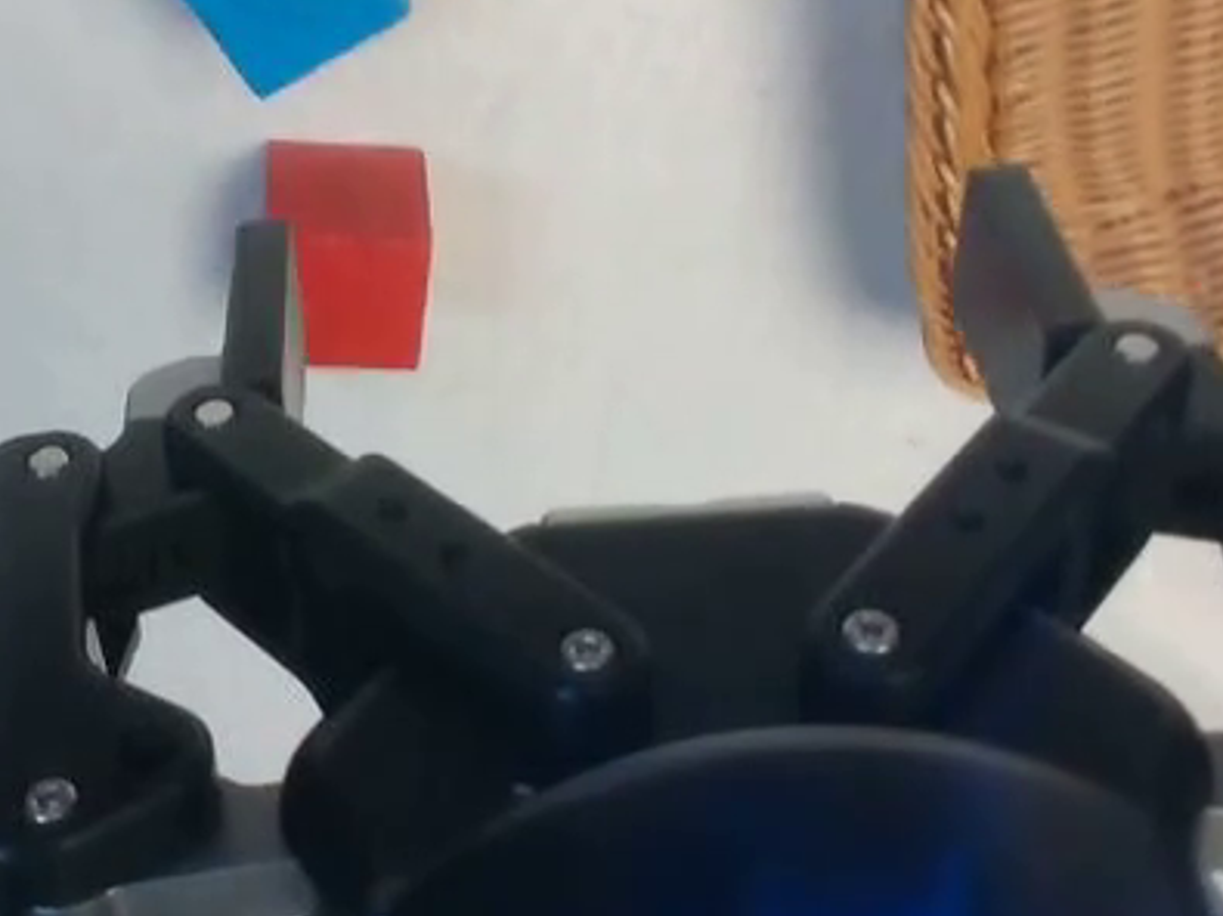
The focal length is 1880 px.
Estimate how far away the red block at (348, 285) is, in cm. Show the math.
Real size ≈ 6.7 cm
Opposite edges: (348, 146), (348, 366)
Apparent size = 366 − 146 = 220 px
Depth = focal length × real size ÷ apparent size = 1880 × 6.7 ÷ 220 = 57.3 cm
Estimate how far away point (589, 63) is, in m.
0.560
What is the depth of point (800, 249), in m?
0.609
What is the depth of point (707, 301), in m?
0.622
